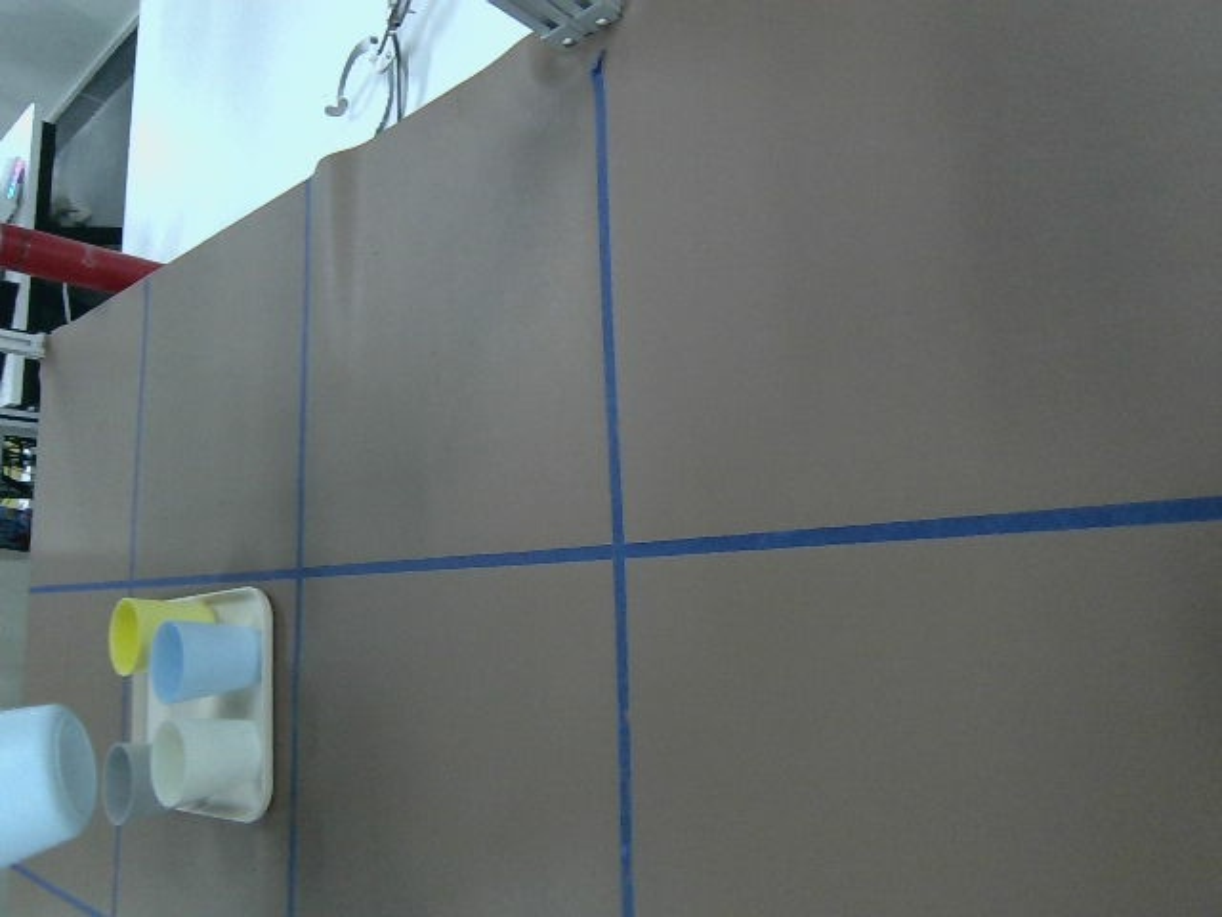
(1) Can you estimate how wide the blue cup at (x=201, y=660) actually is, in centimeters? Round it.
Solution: The blue cup at (x=201, y=660) is roughly 7 centimeters across.
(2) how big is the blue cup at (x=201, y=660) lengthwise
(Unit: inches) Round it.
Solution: The overall length of the blue cup at (x=201, y=660) works out to 4 inches.
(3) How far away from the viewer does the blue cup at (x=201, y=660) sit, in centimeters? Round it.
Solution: Measured from the camera, the blue cup at (x=201, y=660) is 80 centimeters away.
